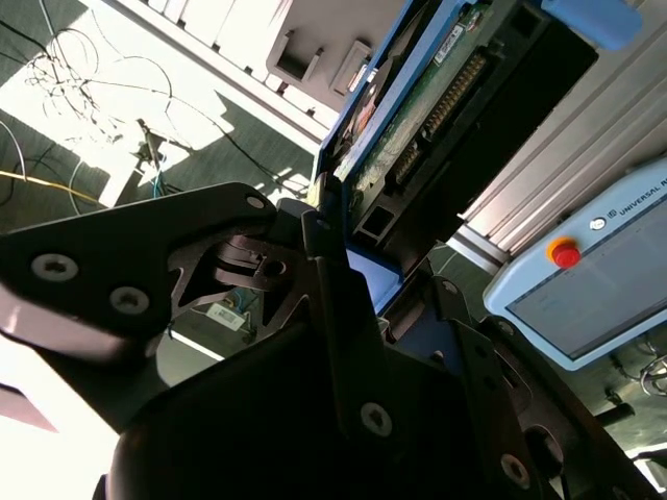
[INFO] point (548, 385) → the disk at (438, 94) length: 8.5 centimeters
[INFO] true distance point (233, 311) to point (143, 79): 90.7 centimeters
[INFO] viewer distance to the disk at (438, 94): 11.1 centimeters
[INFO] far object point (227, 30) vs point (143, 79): point (143, 79)
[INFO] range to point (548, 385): 11.1 centimeters
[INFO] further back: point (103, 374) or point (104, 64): point (104, 64)
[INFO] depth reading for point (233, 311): 168.4 centimeters
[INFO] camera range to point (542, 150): 47.7 centimeters
